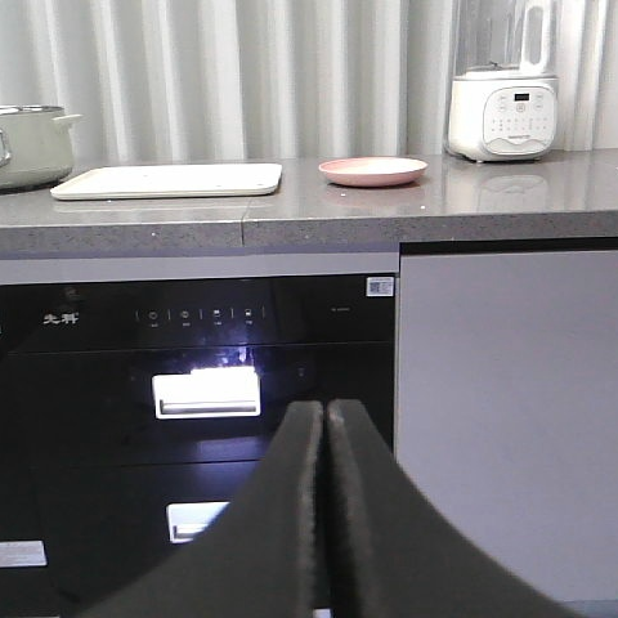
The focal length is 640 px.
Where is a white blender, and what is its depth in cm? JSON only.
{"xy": [505, 83], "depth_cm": 126.0}
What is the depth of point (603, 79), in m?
1.452
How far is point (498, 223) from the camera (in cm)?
90.6
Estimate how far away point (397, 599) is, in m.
0.060
